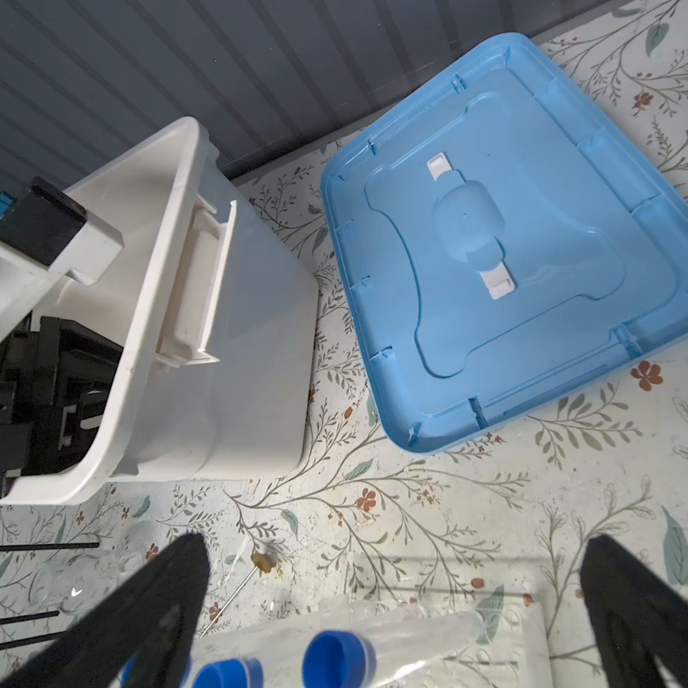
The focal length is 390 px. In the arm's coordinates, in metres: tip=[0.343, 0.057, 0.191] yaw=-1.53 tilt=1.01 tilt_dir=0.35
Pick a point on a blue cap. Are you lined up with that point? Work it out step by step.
Blue cap: at (341, 664)
Where the gripper would land if lowered straight down: (517, 548)
Offset right in the image ≈ -0.027 m
Offset up in the image ≈ -0.027 m
Image right, in the arm's axes = (cos(yaw), sin(yaw)) = (cos(-1.53), sin(-1.53)) = (0.041, -0.999)
Image up, in the arm's axes = (-sin(yaw), cos(yaw)) = (0.999, 0.041)
Move = offset right · image right + offset up · image up = -0.027 · (0.041, -0.999) + (-0.027) · (0.999, 0.041) = (-0.028, 0.026) m
Goal = tip + move = (0.343, 0.057) + (-0.028, 0.026) = (0.315, 0.083) m
Distance to move = √((-0.028)² + 0.026²) = 0.038 m
Lined up (within 0.02 m)? 0.038 ≥ 0.02, so no
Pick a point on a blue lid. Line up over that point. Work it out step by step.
Blue lid: at (528, 260)
Where the gripper would land if lowered straight down: (517, 548)
Offset right in the image ≈ 0.037 m
Offset up in the image ≈ 0.184 m
Image right, in the arm's axes = (cos(yaw), sin(yaw)) = (cos(-1.53), sin(-1.53)) = (0.041, -0.999)
Image up, in the arm's axes = (-sin(yaw), cos(yaw)) = (0.999, 0.041)
Move = offset right · image right + offset up · image up = 0.037 · (0.041, -0.999) + 0.184 · (0.999, 0.041) = (0.185, -0.029) m
Goal = tip + move = (0.343, 0.057) + (0.185, -0.029) = (0.528, 0.028) m
Distance to move = √(0.185² + (-0.029)²) = 0.187 m
Already lined up (within 0.02 m)? 0.187 ≥ 0.02, so no
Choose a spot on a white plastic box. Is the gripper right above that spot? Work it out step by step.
White plastic box: at (203, 298)
Where the gripper would land if lowered straight down: (517, 548)
Offset right in the image ≈ -0.142 m
Offset up in the image ≈ 0.127 m
Image right, in the arm's axes = (cos(yaw), sin(yaw)) = (cos(-1.53), sin(-1.53)) = (0.041, -0.999)
Image up, in the arm's axes = (-sin(yaw), cos(yaw)) = (0.999, 0.041)
Move = offset right · image right + offset up · image up = -0.142 · (0.041, -0.999) + 0.127 · (0.999, 0.041) = (0.121, 0.147) m
Goal = tip + move = (0.343, 0.057) + (0.121, 0.147) = (0.464, 0.204) m
Distance to move = √(0.121² + 0.147²) = 0.190 m
Lined up (within 0.02 m)? 0.190 ≥ 0.02, so no
